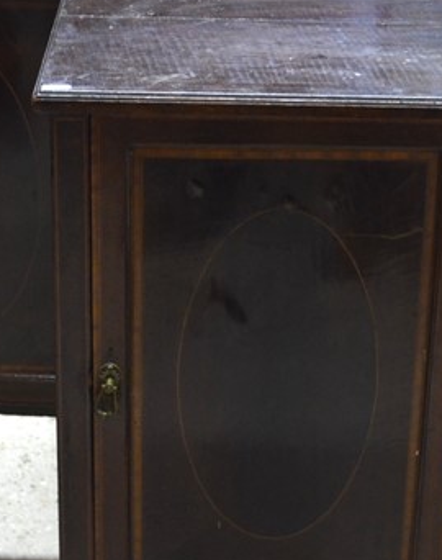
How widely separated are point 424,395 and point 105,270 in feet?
1.05

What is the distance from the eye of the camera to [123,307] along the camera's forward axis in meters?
1.53

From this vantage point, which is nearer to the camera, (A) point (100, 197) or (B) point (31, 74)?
(A) point (100, 197)

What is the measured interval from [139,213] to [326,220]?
165mm

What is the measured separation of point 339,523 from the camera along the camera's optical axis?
1.63 meters

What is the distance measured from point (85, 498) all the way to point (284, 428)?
0.66 ft

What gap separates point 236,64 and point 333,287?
218mm

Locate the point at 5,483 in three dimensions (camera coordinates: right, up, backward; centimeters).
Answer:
(-33, -31, -256)

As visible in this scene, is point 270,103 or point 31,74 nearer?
point 270,103

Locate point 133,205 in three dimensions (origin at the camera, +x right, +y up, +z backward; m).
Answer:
(-0.08, 0.07, -1.49)

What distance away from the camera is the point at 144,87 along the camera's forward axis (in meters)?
1.45

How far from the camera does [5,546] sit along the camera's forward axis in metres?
2.41

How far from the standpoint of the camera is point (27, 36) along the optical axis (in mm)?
1923

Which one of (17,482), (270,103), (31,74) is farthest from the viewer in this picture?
(17,482)

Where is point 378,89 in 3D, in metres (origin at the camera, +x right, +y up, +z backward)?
(0.13, 0.16, -1.46)

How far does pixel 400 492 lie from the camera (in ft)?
5.30

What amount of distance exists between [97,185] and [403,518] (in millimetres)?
447

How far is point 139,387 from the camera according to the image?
1.57 m

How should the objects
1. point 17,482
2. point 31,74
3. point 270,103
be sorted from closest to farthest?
point 270,103 < point 31,74 < point 17,482

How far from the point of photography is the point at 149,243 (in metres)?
1.51

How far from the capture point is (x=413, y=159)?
148 centimetres

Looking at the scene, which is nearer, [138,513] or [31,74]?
[138,513]

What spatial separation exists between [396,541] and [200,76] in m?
0.49
